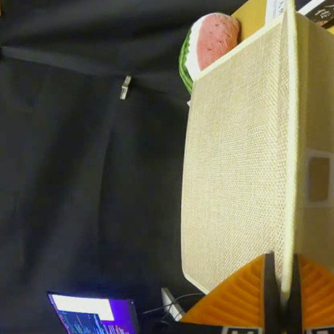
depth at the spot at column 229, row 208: 19.3 centimetres
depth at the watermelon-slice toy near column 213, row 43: 53.8 centimetres
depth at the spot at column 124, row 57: 102.6 centimetres
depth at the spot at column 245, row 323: 8.1 centimetres
